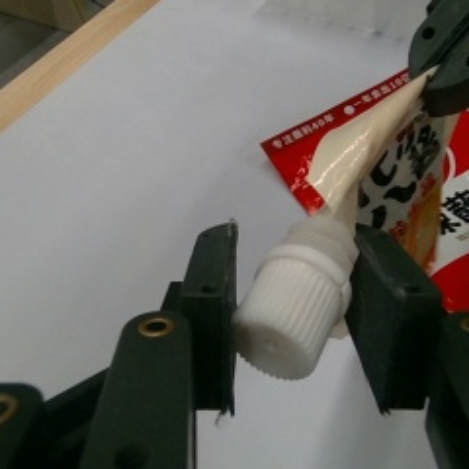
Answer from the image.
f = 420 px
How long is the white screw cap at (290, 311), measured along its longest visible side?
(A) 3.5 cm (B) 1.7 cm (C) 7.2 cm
A
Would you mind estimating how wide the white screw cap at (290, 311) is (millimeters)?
19 mm
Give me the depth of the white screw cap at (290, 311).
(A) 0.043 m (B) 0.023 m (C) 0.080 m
C
